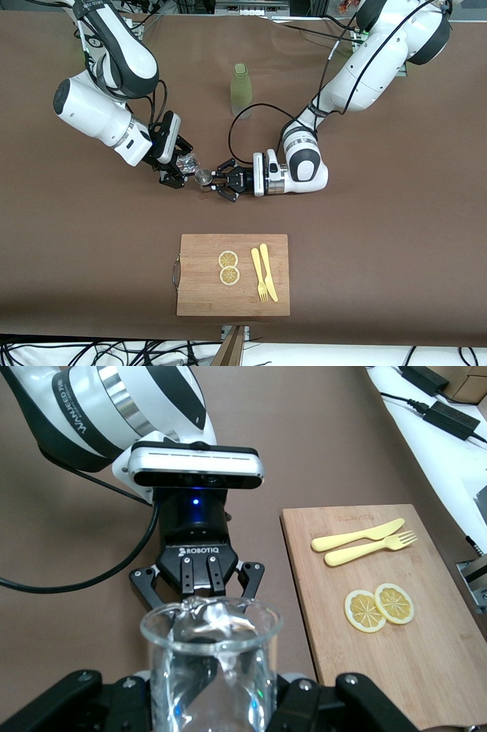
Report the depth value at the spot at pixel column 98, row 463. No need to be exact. Around 29 centimeters
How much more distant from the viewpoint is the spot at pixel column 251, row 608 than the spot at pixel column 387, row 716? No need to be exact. Around 7 centimeters
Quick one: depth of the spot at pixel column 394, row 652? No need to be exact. Around 38 centimeters
